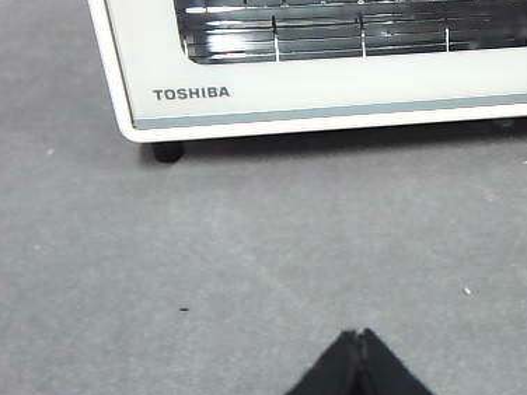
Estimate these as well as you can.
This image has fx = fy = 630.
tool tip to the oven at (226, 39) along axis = 254mm
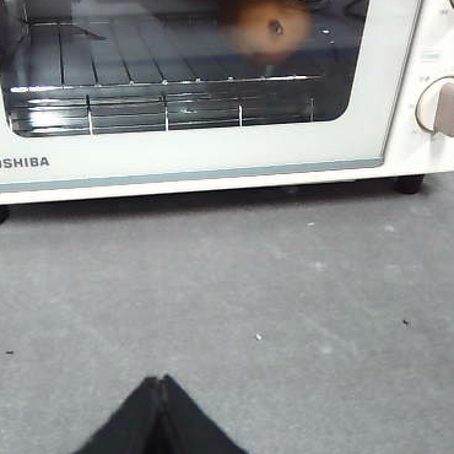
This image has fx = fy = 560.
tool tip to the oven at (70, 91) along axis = 253mm
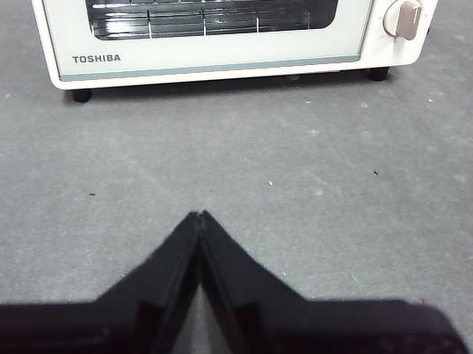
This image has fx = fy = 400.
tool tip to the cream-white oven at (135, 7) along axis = 253mm
